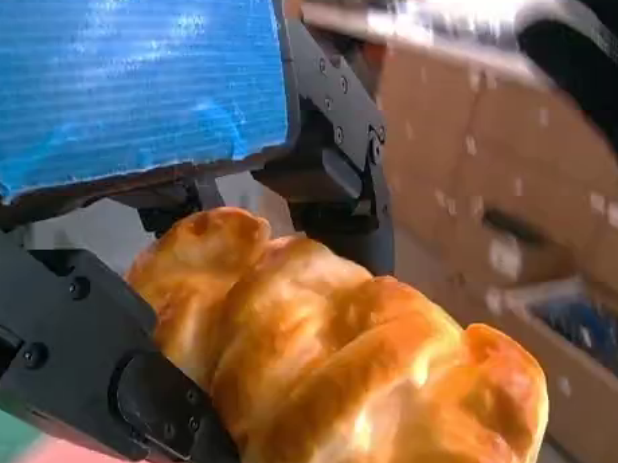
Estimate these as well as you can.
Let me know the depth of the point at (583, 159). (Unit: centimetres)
About 179.0 centimetres.
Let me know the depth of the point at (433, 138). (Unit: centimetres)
About 240.7 centimetres.
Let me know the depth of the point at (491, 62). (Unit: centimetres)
About 215.4 centimetres.
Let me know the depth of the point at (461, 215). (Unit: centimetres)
About 227.0 centimetres.
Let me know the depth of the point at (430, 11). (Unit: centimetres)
About 272.1 centimetres.
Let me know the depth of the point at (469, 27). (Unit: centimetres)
About 248.3 centimetres.
